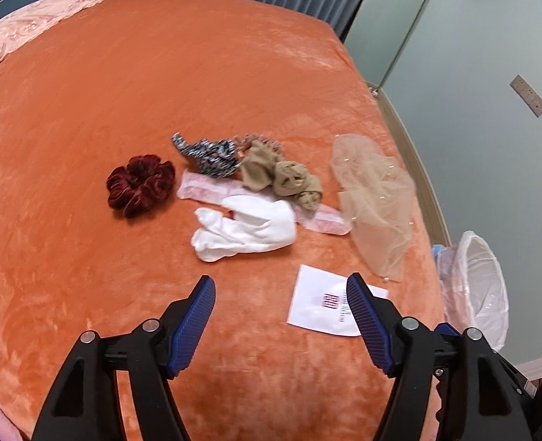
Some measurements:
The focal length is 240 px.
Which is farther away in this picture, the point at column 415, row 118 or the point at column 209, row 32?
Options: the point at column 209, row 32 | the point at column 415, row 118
the point at column 415, row 118
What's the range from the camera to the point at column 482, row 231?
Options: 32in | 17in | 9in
32in
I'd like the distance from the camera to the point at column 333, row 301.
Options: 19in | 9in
9in
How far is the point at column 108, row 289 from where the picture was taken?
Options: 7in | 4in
7in
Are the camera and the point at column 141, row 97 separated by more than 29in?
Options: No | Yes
No
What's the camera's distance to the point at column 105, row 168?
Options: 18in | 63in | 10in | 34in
10in
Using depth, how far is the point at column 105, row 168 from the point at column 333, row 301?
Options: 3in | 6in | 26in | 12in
12in
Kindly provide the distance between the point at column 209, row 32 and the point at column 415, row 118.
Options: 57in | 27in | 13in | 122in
57in
